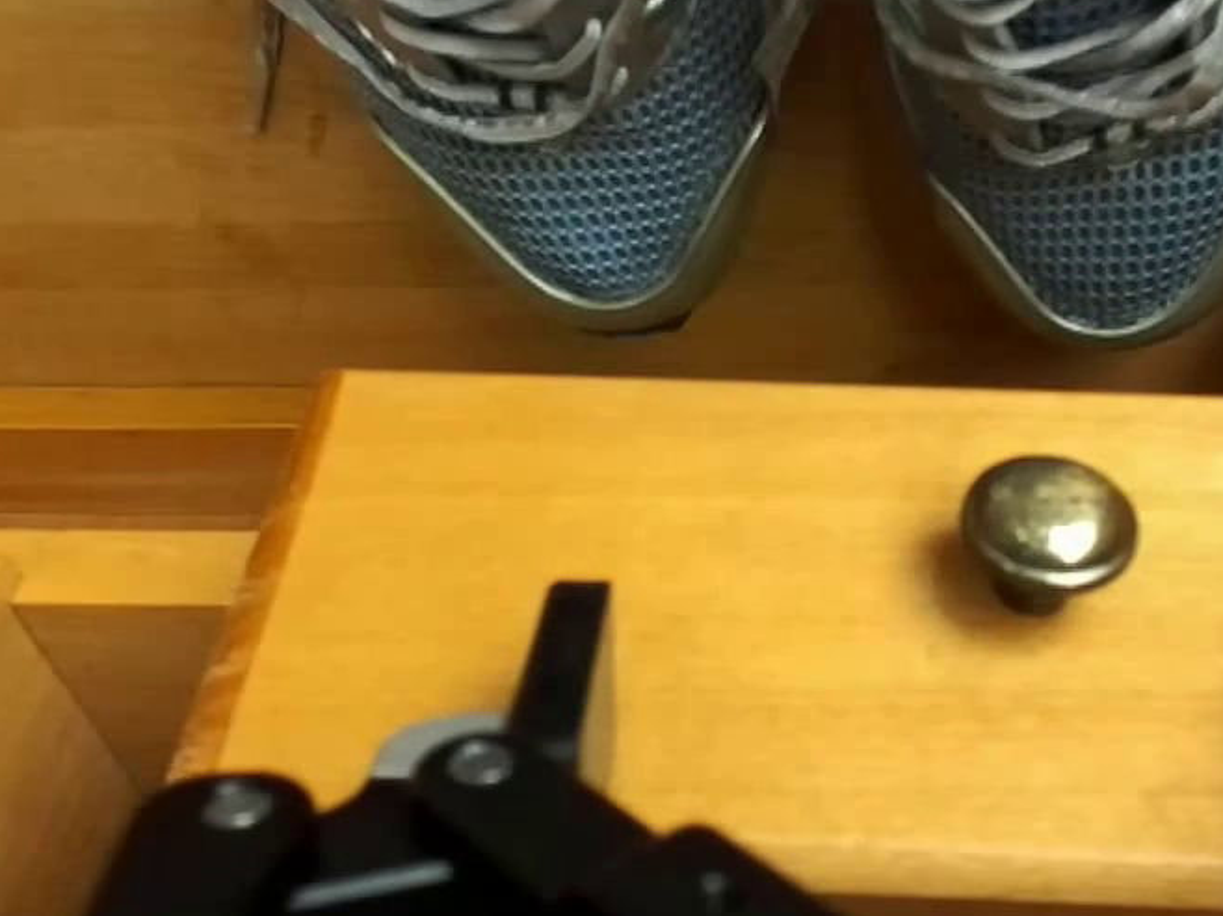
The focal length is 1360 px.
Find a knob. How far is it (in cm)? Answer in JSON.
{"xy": [1049, 530], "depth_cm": 16.0}
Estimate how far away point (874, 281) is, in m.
0.391
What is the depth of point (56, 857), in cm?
26.8
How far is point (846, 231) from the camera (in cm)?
37.8
